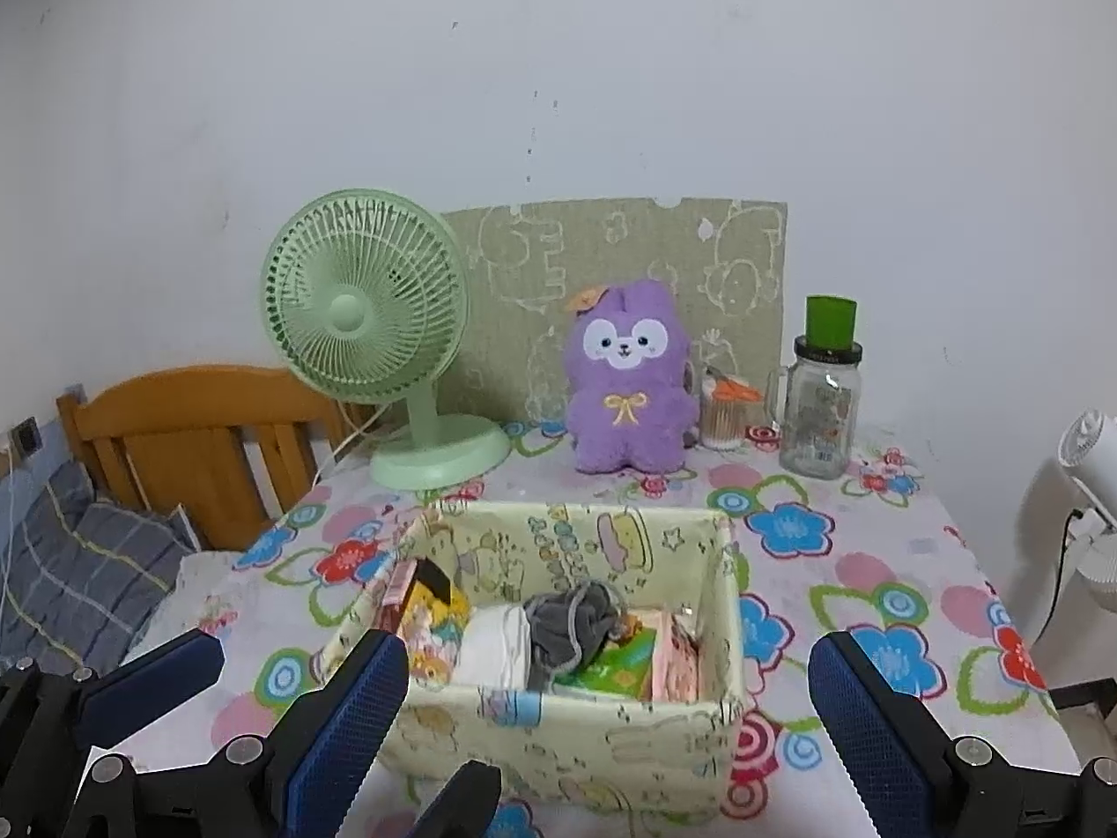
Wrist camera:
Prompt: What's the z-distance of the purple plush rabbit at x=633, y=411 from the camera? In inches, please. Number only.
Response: 21.6

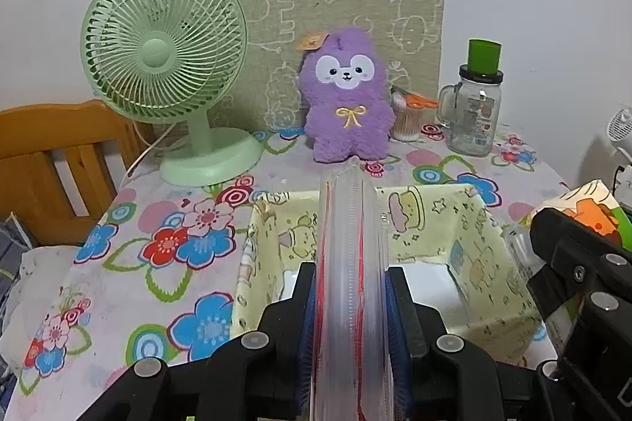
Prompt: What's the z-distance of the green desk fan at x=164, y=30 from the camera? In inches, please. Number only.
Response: 13.1

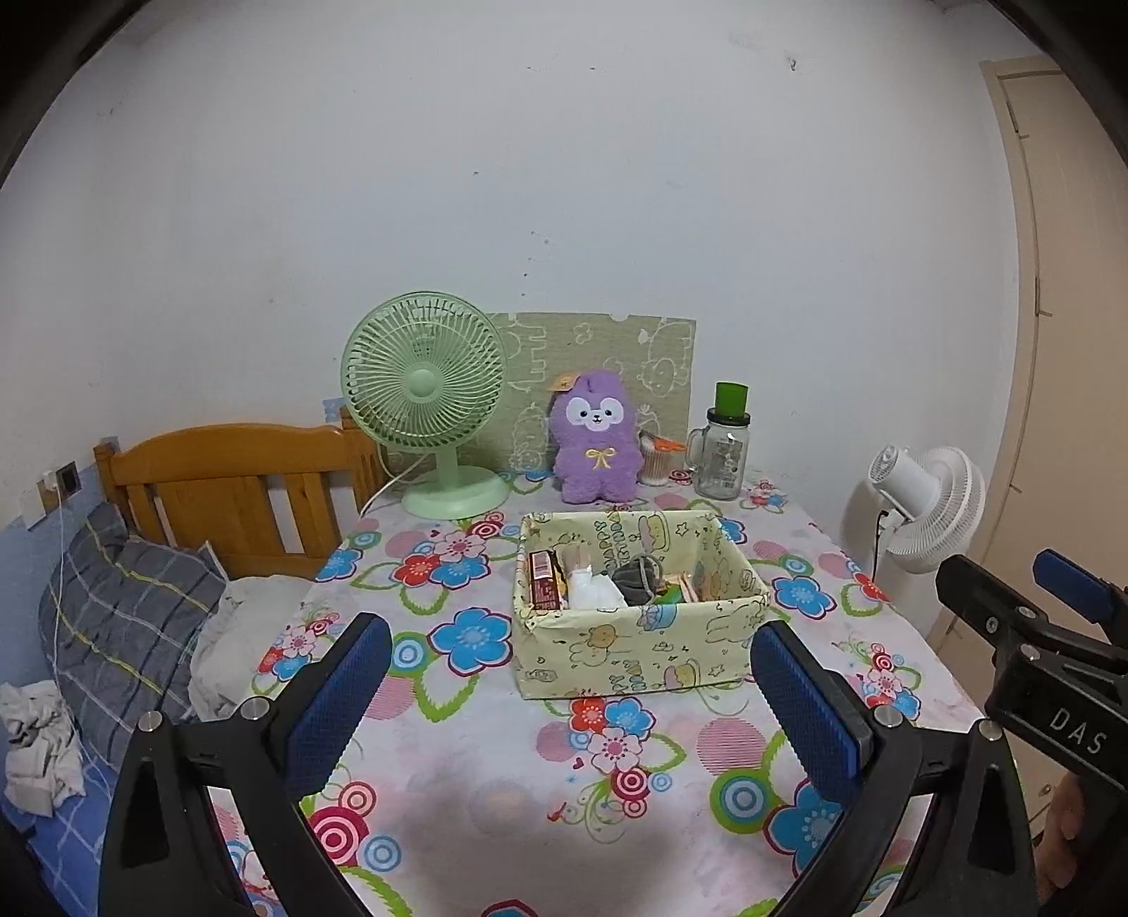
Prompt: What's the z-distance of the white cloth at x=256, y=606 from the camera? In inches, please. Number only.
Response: 20.7

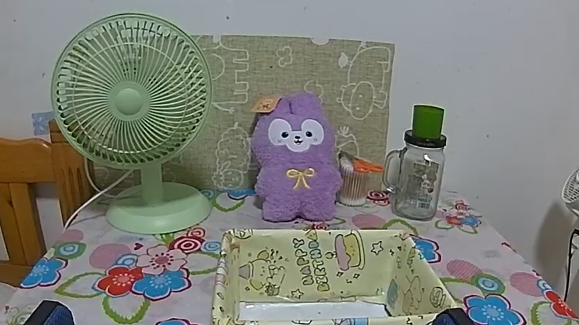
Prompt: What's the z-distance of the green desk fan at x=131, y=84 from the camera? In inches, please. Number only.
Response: 20.3

